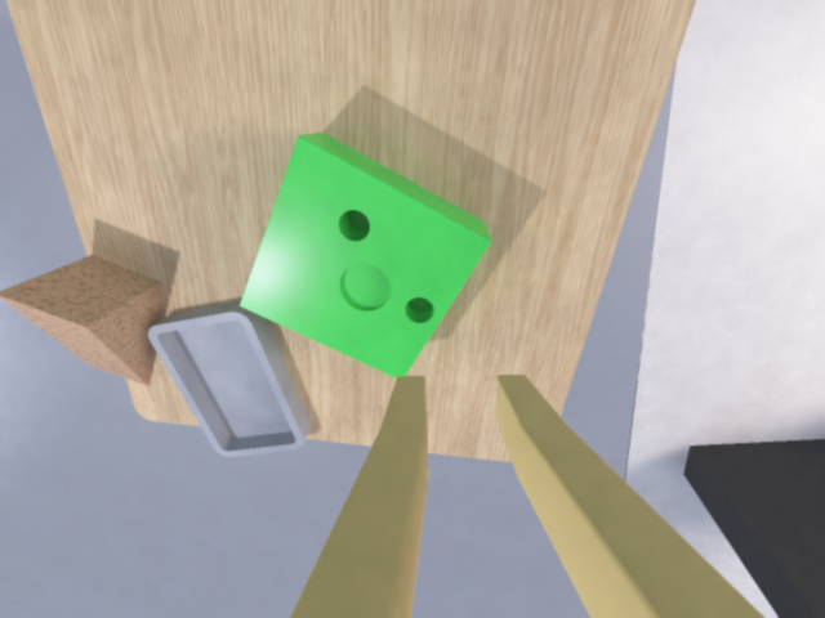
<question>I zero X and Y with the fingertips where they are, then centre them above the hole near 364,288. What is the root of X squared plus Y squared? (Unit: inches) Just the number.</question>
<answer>2.6</answer>
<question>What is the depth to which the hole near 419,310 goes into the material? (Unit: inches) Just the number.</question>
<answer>0.7</answer>
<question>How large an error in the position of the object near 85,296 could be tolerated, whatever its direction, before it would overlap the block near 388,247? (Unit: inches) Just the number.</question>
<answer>3.6</answer>
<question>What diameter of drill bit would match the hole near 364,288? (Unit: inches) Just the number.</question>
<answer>1.4</answer>
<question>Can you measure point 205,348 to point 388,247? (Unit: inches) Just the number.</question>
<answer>8.4</answer>
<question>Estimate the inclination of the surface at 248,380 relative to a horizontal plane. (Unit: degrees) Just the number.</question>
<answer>0</answer>
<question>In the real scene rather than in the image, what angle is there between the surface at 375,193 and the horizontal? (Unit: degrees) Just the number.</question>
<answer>0</answer>
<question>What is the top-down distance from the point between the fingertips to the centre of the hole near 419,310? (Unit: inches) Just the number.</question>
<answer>2.2</answer>
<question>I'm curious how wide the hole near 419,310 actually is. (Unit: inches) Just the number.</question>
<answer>0.8</answer>
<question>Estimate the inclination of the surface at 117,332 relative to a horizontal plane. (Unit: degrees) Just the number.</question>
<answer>90</answer>
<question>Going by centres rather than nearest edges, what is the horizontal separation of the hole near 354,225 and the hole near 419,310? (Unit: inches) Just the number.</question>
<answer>2.8</answer>
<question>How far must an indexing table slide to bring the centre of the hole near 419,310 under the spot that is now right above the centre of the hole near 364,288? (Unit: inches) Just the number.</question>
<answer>1.6</answer>
